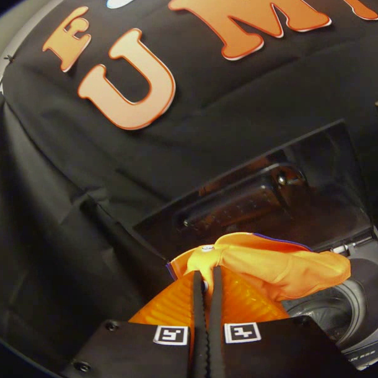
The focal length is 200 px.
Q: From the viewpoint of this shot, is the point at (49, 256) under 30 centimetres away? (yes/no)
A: no
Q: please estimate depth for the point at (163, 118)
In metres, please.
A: The point at (163, 118) sits about 0.597 metres away.
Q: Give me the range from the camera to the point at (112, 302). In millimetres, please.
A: Close to 621 millimetres.
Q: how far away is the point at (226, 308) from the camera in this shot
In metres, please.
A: That's 0.086 metres.
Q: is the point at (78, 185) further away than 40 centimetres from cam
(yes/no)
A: yes
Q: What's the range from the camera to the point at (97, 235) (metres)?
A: It's about 0.704 metres away.
